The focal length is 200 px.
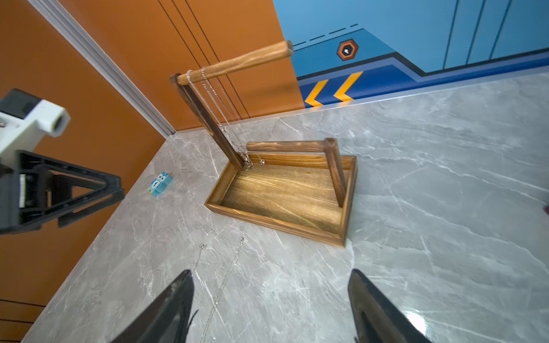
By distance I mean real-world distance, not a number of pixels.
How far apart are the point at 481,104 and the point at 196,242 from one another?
62.5 centimetres

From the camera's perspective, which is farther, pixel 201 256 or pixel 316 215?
pixel 201 256

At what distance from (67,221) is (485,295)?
525 mm

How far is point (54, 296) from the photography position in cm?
51.8

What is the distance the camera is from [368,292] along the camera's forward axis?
0.08 m

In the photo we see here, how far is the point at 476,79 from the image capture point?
16.13 inches

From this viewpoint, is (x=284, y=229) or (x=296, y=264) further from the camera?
(x=284, y=229)

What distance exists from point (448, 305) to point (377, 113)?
35.1 centimetres

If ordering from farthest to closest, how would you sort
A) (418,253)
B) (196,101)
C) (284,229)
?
(196,101) → (284,229) → (418,253)

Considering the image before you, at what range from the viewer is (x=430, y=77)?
457 mm

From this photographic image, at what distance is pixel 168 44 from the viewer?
1.839 ft

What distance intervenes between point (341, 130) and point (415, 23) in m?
0.23

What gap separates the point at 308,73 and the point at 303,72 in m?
0.01

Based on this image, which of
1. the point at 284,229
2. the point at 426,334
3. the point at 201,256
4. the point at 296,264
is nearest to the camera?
the point at 426,334

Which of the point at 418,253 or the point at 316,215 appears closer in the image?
the point at 418,253

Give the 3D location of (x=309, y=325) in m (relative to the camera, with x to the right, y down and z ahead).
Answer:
(0.048, 0.199, 0.278)

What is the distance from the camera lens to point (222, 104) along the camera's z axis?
27.00 inches

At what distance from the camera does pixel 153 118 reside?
0.80 metres

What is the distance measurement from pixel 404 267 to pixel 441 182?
0.15 m

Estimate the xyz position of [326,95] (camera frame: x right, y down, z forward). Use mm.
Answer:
(147, -201, 557)

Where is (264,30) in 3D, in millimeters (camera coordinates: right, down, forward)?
(-25, -317, 470)

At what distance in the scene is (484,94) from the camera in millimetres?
383

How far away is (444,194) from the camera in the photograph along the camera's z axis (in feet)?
1.01
